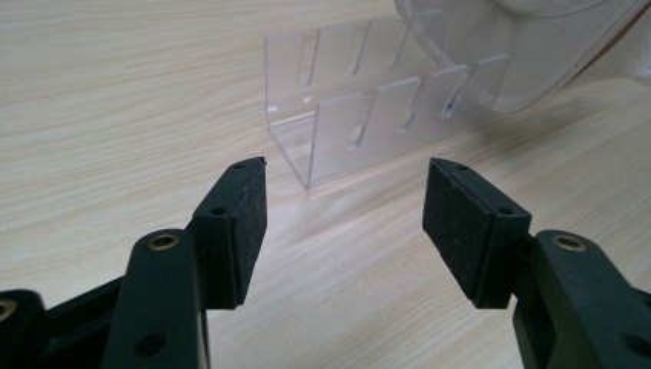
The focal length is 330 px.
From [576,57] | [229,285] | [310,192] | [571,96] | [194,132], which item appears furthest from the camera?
[571,96]

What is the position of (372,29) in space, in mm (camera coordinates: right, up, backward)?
(32, 108, -232)

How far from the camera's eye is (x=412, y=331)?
0.549ft

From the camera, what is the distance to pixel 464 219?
0.088m

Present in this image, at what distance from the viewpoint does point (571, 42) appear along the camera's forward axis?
0.169 metres

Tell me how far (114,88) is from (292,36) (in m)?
0.154

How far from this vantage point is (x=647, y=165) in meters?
0.269

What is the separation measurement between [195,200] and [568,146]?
291 mm

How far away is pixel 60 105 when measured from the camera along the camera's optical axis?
238mm

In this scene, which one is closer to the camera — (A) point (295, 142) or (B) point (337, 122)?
(B) point (337, 122)

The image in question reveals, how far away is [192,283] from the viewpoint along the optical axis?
0.060 metres

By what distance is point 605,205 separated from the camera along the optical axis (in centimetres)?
23.6

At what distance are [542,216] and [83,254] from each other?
0.914 feet

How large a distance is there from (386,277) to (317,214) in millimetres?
55

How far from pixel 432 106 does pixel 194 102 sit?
6.91 inches

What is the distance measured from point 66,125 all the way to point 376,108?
0.691ft

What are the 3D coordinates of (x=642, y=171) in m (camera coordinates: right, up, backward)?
(0.252, 0.011, -0.264)

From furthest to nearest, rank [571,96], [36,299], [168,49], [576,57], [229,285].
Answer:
[571,96], [168,49], [576,57], [229,285], [36,299]

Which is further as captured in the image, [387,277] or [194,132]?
[194,132]

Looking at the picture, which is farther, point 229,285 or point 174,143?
point 174,143

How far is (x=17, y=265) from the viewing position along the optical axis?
165 mm

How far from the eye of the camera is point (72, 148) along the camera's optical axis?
0.215 m

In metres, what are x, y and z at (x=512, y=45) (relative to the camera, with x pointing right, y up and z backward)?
(0.120, 0.090, -0.214)
